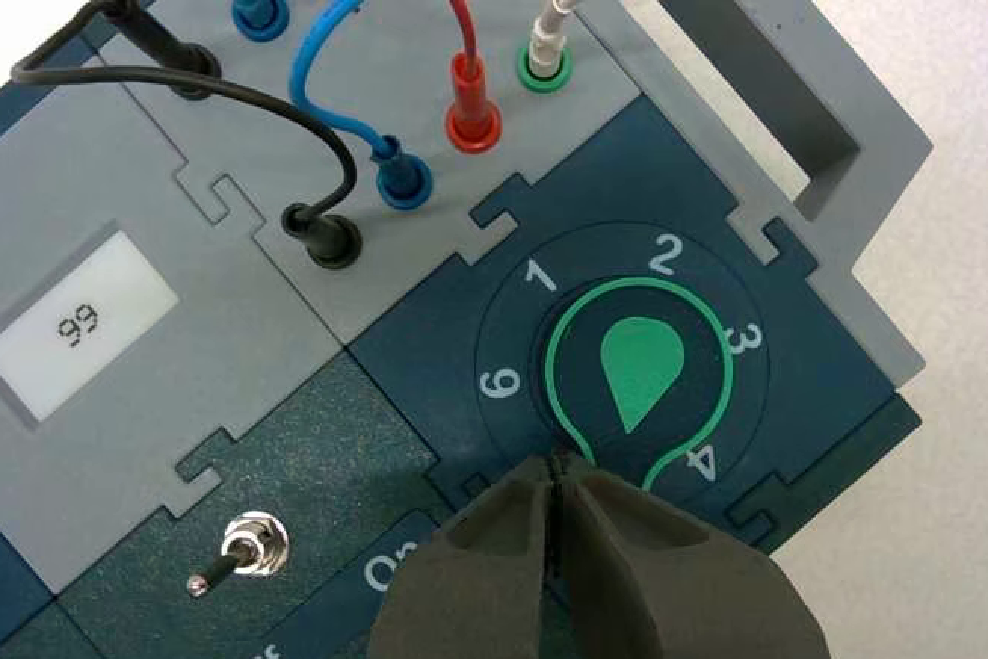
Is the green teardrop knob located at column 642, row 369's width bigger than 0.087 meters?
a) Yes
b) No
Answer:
b)
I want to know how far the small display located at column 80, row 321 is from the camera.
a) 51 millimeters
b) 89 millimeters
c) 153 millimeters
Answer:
c)
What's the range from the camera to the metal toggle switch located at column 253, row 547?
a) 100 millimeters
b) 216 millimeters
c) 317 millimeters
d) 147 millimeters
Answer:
d)
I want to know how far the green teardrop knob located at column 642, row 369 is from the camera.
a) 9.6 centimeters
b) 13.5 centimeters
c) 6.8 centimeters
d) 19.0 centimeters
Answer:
b)
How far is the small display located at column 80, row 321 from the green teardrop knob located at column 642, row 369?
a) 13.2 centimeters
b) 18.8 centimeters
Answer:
a)
